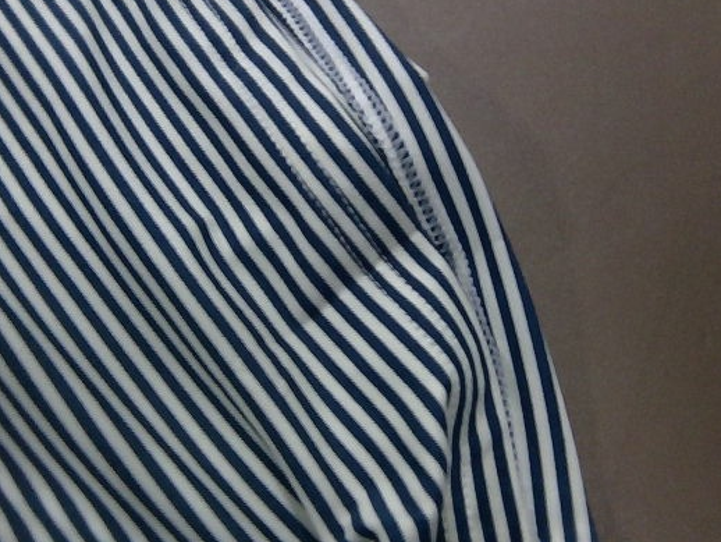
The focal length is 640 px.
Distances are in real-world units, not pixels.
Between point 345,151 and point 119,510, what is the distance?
10.8 centimetres

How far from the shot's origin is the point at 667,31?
212mm

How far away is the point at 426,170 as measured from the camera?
6.85 inches

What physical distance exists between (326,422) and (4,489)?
8.1cm

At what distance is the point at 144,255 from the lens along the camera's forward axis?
17.0cm

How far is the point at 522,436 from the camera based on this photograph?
0.529 ft

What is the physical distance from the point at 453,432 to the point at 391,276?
42mm

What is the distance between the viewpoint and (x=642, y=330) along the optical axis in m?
0.18

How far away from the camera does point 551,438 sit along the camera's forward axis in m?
0.16

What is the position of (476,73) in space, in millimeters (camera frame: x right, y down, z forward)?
(37, -62, 205)

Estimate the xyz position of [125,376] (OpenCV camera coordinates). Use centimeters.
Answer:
(-6.0, 2.7, 16.3)

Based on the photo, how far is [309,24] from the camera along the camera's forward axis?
0.19m

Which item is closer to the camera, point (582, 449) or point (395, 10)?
point (582, 449)

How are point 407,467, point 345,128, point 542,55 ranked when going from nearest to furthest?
point 407,467 < point 345,128 < point 542,55

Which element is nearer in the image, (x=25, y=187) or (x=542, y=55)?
(x=25, y=187)

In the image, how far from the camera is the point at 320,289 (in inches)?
6.63

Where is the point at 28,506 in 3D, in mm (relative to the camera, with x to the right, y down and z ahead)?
(-81, 57, 153)

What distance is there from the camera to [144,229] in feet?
0.56

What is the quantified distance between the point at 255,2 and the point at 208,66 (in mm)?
25

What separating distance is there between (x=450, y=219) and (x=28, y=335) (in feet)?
0.38

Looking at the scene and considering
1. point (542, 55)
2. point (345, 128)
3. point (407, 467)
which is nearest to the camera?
point (407, 467)

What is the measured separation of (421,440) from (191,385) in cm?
6.0
